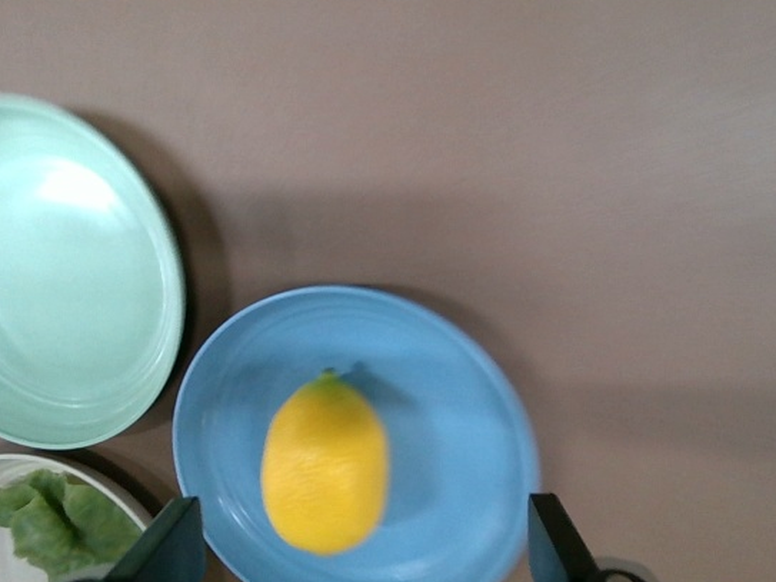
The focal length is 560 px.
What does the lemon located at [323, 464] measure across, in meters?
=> ~0.062 m.
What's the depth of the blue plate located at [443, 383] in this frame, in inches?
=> ~11.3 in.
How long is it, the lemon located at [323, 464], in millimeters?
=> ~89 mm.
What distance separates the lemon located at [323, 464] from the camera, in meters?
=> ~0.257 m.
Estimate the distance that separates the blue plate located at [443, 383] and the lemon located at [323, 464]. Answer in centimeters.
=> ~7.3 cm.
